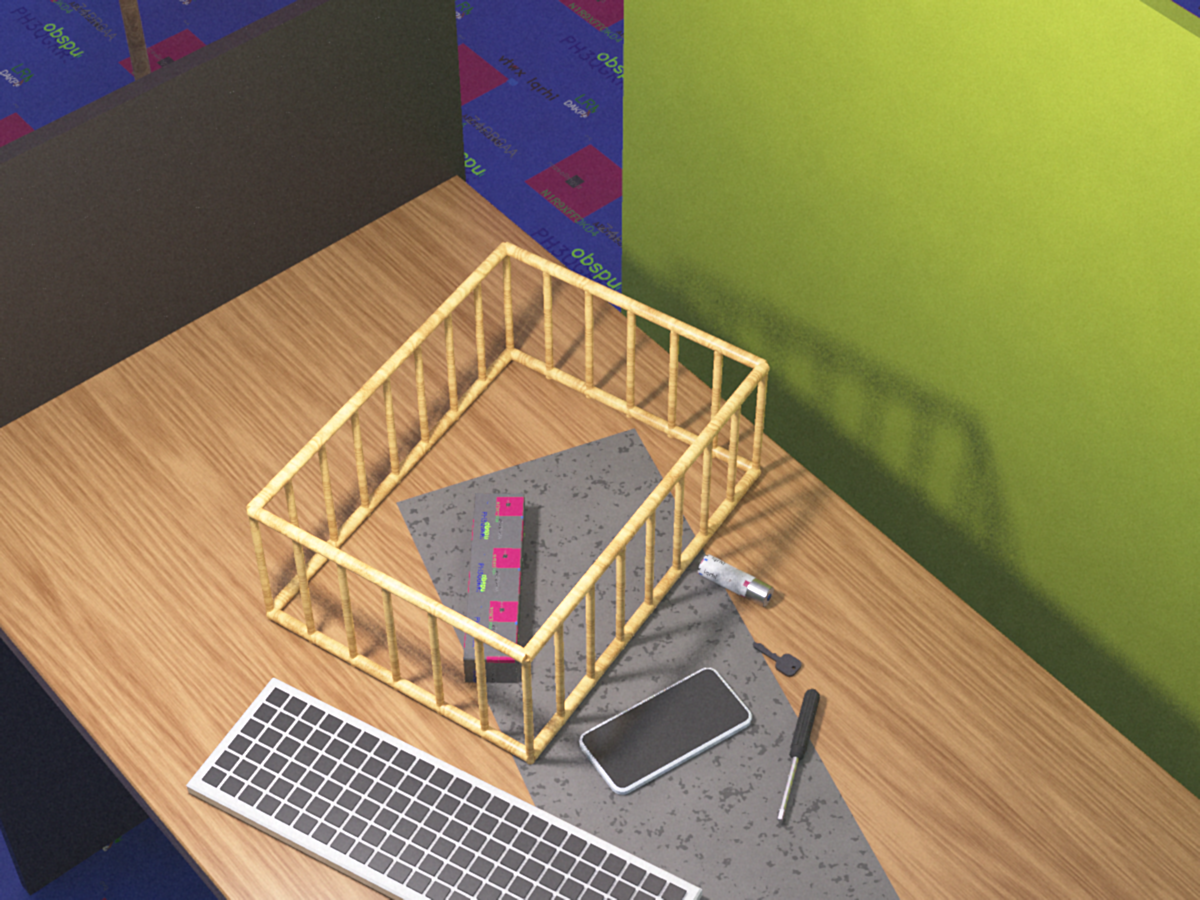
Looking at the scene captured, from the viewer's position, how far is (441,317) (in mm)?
2112

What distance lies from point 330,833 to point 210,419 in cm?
50.9

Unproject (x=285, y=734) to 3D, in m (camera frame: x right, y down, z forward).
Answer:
(-0.275, 0.249, 1.980)

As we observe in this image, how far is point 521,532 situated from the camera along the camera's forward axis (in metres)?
2.10

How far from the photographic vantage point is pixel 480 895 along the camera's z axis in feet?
6.14

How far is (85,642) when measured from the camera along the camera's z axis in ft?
6.77

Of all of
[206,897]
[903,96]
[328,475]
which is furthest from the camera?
[206,897]

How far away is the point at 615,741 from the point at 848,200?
2.277 feet

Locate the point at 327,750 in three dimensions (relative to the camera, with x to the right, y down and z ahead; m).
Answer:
(-0.237, 0.261, 1.966)

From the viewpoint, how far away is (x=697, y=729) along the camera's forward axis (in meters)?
1.99

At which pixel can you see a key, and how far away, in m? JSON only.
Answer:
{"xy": [782, 661], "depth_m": 2.044}

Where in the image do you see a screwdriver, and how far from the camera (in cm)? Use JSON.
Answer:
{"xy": [800, 741], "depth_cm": 197.6}

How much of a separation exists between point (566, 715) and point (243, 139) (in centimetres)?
66.5

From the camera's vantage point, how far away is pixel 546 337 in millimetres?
2230

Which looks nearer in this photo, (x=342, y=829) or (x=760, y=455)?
(x=342, y=829)

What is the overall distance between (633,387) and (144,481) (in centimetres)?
48.3

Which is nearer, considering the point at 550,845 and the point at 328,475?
the point at 550,845

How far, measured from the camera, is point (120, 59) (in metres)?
3.79

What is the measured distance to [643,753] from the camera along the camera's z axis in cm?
197.4
